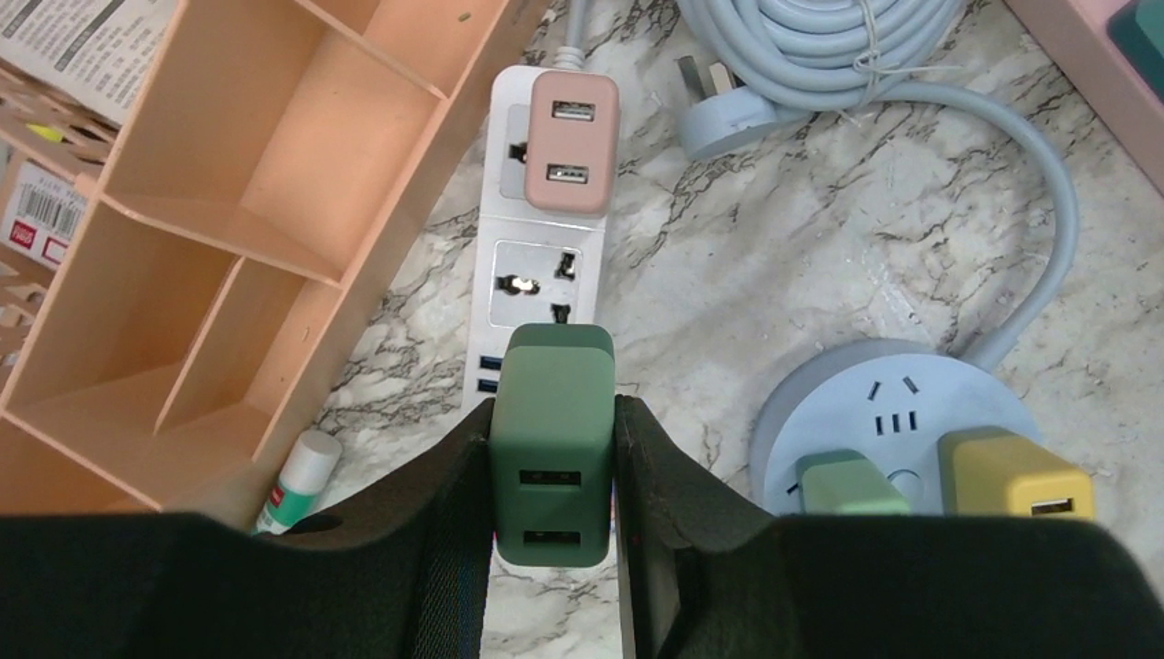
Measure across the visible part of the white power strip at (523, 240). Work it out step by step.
True span: about 4.7 cm
Edges: (478, 236), (601, 248)
Span in the image = sqrt((601 - 478)^2 + (248 - 236)^2) = 124 px
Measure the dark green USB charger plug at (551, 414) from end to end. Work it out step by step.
True span: about 5.6 cm
Edges: (547, 566), (554, 325)
Span in the image = sqrt((554 - 547)^2 + (566 - 325)^2) = 241 px
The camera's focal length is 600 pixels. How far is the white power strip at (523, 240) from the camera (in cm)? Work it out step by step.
Distance from the camera = focal length * true span / span in the image = 600 * 4.7 / 124 = 22.7 cm
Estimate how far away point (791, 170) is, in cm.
24.3
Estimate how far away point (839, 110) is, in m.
0.24
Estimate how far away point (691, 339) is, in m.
0.26
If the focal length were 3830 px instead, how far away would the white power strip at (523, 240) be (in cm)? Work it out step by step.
Distance from the camera = focal length * true span / span in the image = 3830 * 4.7 / 124 = 145.2 cm
